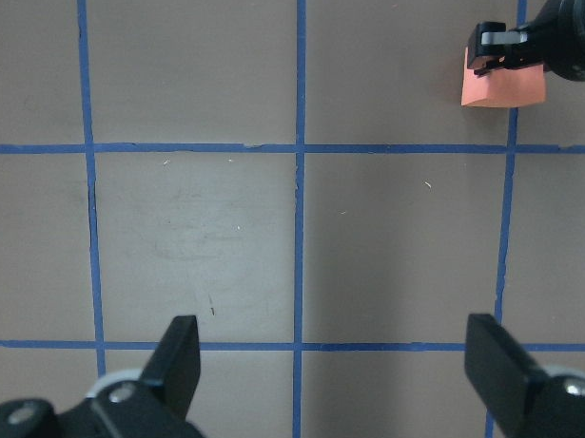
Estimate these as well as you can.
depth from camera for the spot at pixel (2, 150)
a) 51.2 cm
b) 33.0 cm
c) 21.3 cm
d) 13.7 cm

a

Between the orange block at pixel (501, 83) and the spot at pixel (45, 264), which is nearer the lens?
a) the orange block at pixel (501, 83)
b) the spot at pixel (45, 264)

a

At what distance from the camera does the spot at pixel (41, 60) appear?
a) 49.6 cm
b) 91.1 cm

a

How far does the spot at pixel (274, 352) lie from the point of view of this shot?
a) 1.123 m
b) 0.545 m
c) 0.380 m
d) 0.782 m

b

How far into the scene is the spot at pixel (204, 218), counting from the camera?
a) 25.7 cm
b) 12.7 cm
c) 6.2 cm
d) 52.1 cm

d

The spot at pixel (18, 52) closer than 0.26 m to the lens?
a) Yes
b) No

b

